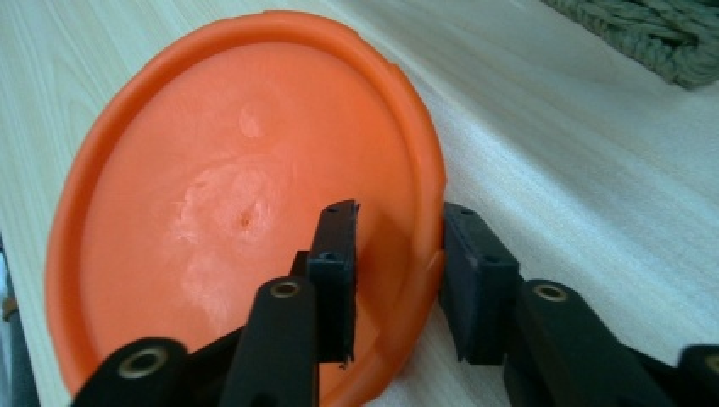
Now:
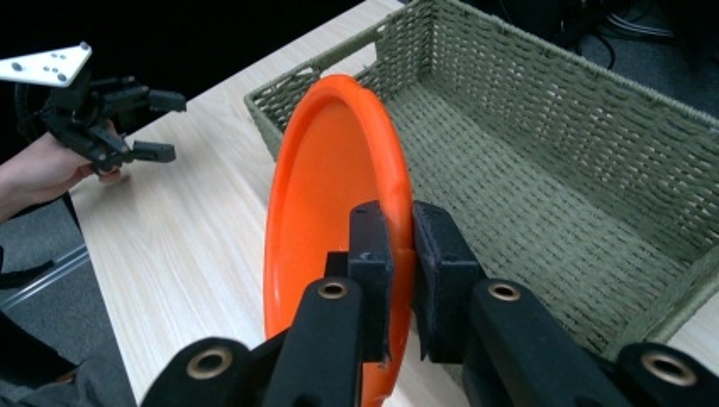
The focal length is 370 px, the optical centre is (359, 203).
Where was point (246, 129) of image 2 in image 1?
out of view
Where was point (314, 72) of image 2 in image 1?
out of view
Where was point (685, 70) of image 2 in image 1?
out of view
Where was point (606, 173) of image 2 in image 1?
out of view
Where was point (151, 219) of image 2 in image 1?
out of view
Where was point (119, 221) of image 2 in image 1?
out of view
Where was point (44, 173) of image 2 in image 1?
out of view
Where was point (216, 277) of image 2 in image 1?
out of view
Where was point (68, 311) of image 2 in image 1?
hidden
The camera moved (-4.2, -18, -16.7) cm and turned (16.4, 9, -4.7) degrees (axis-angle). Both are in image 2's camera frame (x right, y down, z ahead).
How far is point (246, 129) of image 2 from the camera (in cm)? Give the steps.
In image 1: out of view, so can't triangulate
Estimated depth ≈ 53.4 cm
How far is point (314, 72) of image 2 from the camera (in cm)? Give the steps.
In image 1: out of view, so can't triangulate
Estimated depth ≈ 40.8 cm
